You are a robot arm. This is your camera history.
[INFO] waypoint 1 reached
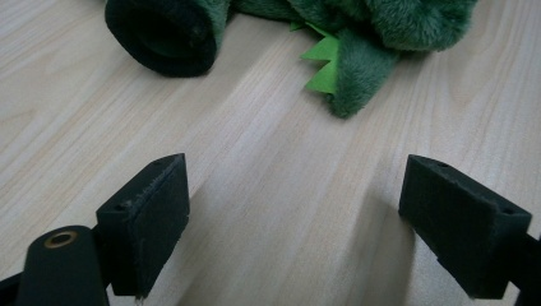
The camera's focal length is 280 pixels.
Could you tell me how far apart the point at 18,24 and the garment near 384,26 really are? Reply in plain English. Somewhere around 19.0 centimeters.
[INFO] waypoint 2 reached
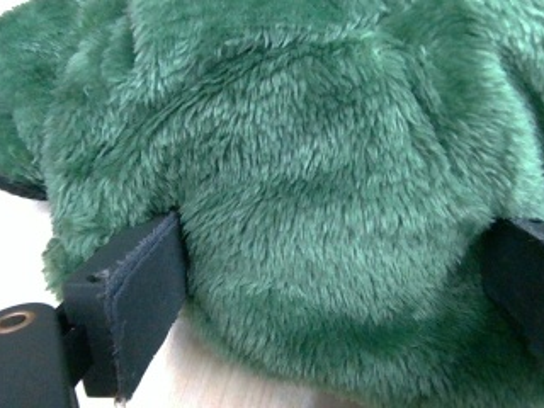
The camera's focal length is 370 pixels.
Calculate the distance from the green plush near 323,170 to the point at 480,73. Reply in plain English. Roughly 3.9 centimeters.
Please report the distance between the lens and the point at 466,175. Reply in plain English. About 7.9 centimeters from the camera.
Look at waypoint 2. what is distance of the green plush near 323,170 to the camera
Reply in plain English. Approximately 8.1 centimeters.
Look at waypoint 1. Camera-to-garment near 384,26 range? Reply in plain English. 11.4 centimeters.
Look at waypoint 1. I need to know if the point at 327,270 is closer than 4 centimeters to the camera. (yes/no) no
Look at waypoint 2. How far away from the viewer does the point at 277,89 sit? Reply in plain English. The depth is 7.8 centimeters.
